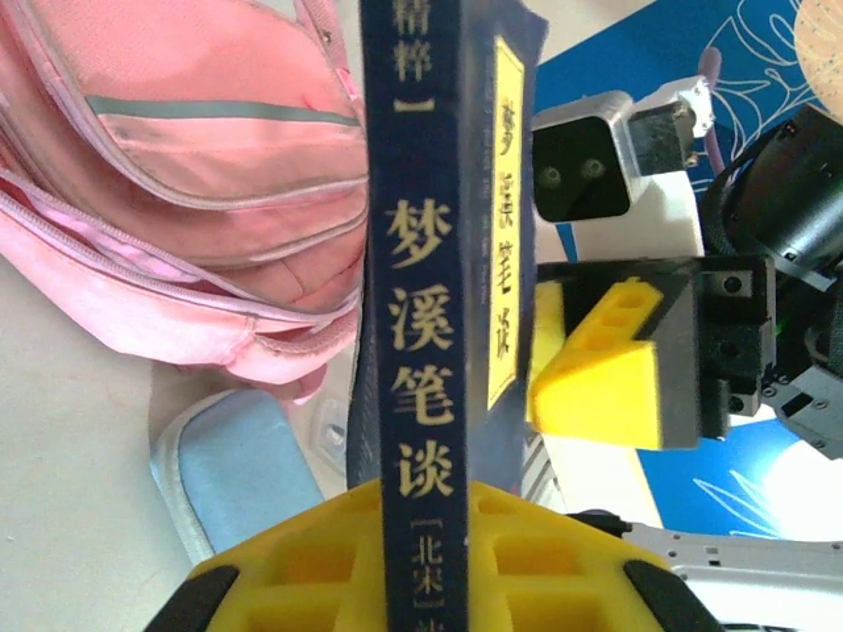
I want to add a text label beside the grey strip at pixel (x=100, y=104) on its side facing the gripper. Should it go to the right or left of the grey strip? right
To push the grey strip off the farther of the photo's left and right edges, which side of it do I poke, left or right? left
